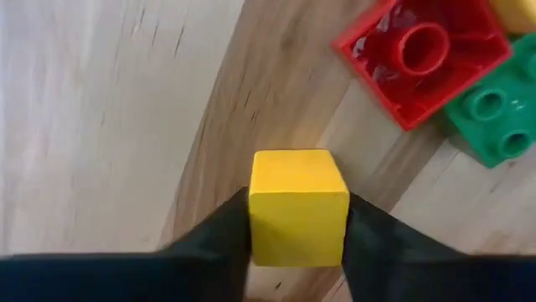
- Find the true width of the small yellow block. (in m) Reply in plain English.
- I'd say 0.030 m.
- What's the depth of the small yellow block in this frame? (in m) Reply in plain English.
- Approximately 0.081 m.
